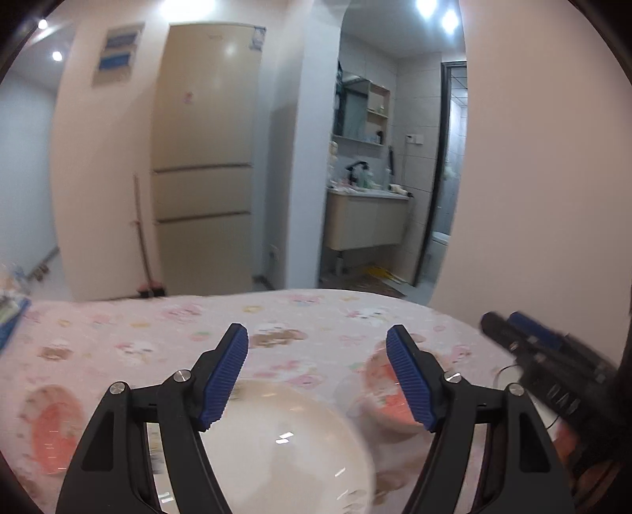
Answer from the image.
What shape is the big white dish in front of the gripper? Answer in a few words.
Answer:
Round, like a circle
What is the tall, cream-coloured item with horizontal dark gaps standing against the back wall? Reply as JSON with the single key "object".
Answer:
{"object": "refrigerator"}
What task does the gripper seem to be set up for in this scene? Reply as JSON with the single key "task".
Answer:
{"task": "handling dishes on a table"}
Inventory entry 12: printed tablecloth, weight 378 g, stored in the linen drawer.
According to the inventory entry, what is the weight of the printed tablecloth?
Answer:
The printed tablecloth weighs 378 g.
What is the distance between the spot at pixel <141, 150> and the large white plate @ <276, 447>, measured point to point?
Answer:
Around 1648 mm, point to point.
